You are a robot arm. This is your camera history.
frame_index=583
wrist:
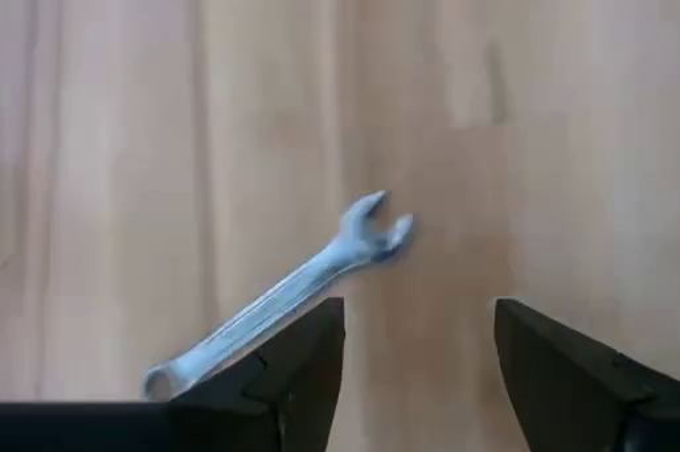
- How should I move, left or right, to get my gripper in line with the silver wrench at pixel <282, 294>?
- Pretty sure it's left.
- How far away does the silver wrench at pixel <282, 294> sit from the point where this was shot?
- 14.5 centimeters, roughly.
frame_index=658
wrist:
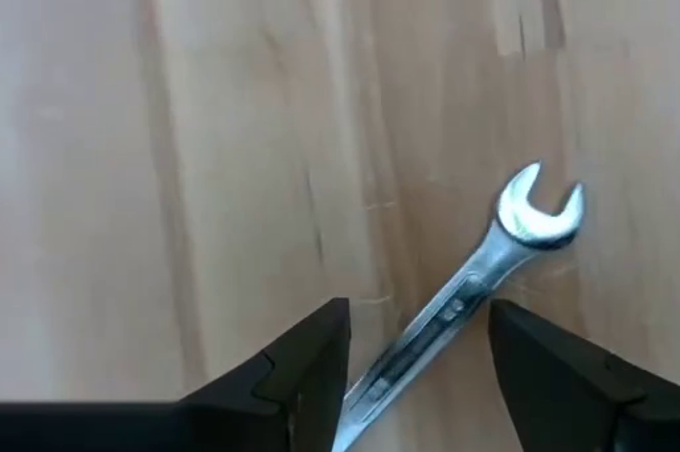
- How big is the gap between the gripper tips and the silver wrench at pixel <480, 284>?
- It's 1.6 centimeters.
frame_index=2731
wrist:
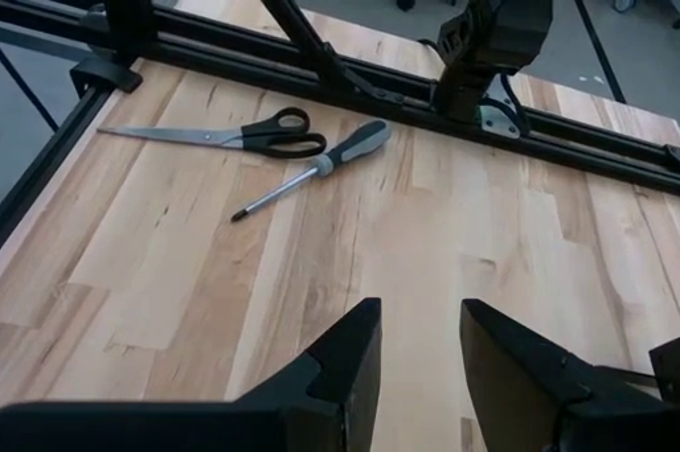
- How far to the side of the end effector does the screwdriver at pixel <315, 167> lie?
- 7.8 centimeters to the left to line up with the screwdriver at pixel <315, 167>.
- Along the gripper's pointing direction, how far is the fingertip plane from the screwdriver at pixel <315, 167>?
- 32.7 centimeters in the pointing direction.
